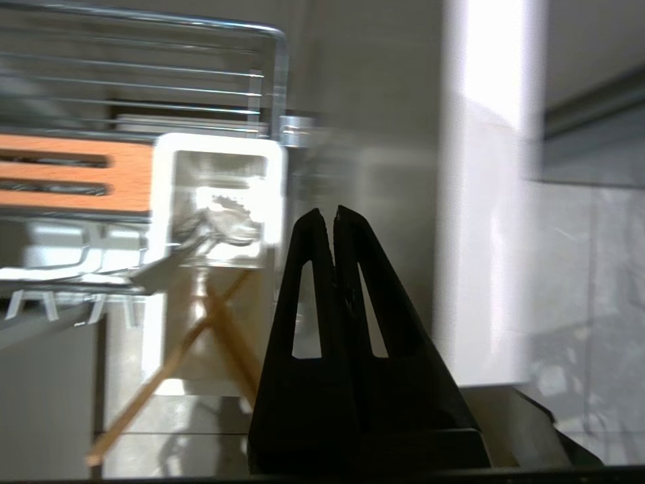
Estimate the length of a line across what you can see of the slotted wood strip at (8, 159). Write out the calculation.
Real size ~ 4.7 cm
Edges: (5, 205), (10, 135)
Size in the image = sqrt((10 - 5)**2 + (205 - 135)**2) = 70 px
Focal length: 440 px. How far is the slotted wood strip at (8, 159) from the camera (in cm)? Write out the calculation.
Depth = focal length * real size / size in the image = 440 * 4.7 / 70 = 29.5 cm
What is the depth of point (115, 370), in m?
0.859
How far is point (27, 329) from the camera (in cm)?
57.0
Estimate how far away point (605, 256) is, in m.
0.892
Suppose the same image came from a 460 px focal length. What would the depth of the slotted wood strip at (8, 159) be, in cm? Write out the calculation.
Depth = focal length * real size / size in the image = 460 * 4.7 / 70 = 30.9 cm
